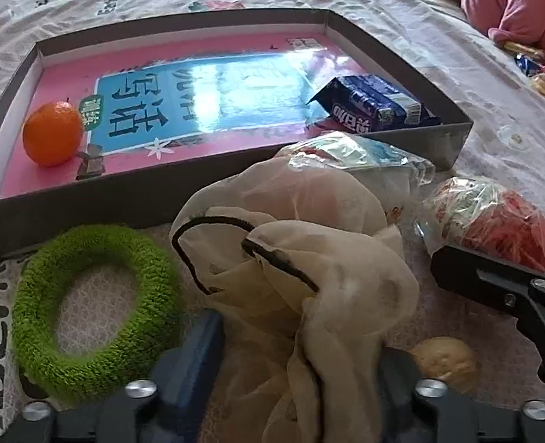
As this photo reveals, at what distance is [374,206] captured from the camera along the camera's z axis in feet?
0.419

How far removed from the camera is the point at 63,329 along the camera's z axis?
12.8cm

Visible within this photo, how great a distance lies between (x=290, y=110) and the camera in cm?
24.4

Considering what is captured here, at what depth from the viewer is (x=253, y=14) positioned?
0.322m

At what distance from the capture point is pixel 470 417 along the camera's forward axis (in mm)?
63

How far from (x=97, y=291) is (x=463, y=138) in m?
0.226

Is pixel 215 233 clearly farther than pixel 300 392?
Yes

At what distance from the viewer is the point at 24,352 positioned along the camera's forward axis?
0.105 metres

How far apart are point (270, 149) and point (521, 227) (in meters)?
0.114

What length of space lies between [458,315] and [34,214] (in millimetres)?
202

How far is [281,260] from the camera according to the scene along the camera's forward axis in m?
0.107

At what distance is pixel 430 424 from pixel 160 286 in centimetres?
10.0

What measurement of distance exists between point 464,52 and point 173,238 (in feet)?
1.496

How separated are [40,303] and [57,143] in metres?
0.100

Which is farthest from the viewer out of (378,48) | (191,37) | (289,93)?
(191,37)

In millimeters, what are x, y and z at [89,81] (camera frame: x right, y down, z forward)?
(-154, -116, 261)

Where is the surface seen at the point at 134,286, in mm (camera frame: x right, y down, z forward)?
(-58, 27, 145)

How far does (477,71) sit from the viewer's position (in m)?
0.369

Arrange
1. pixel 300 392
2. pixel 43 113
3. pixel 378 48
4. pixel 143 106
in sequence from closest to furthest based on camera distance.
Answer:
pixel 300 392 → pixel 43 113 → pixel 143 106 → pixel 378 48

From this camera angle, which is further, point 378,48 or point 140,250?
point 378,48

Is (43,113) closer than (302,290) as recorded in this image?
No

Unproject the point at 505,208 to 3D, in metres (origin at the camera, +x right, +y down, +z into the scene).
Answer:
(0.094, -0.006, 0.126)

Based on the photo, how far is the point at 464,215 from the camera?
133 millimetres
